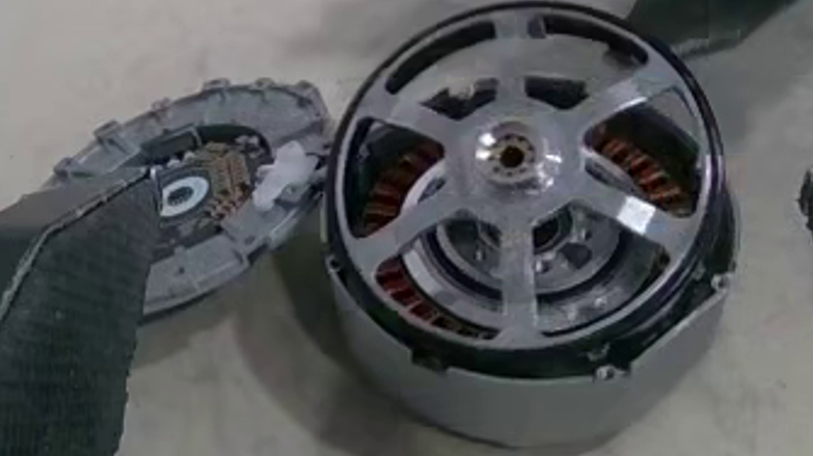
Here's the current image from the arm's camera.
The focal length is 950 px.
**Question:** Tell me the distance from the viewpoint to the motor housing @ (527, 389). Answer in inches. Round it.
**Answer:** About 6 inches.

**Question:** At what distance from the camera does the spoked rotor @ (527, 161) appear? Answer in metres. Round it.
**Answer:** About 0.18 metres.

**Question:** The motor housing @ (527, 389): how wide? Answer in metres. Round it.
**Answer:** About 0.08 metres.

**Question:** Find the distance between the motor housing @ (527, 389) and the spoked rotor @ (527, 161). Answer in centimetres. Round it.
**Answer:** About 5 centimetres.

